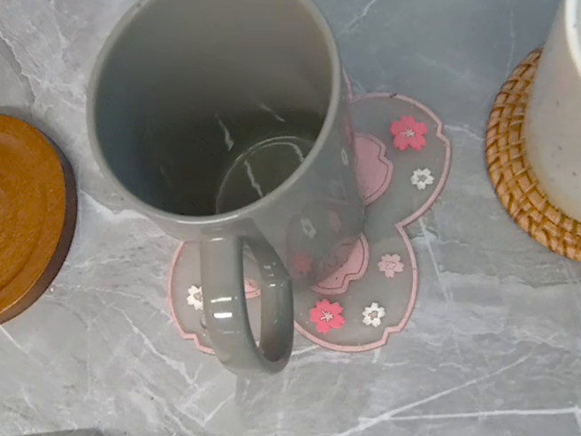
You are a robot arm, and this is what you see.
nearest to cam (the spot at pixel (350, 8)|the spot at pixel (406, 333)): The spot at pixel (406, 333)
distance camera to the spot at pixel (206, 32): 217 millimeters
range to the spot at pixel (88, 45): 346 millimeters
